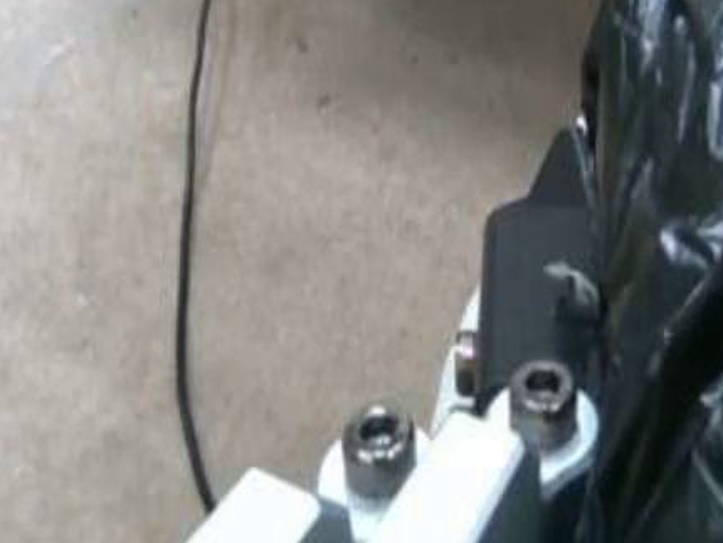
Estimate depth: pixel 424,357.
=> 22.0 inches from the camera.
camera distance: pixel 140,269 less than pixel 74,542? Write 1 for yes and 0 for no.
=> 0
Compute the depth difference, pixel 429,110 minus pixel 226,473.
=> About 5.2 inches further away.
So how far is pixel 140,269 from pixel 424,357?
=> It comes to 8.7 inches.
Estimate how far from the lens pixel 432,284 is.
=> 23.1 inches from the camera.
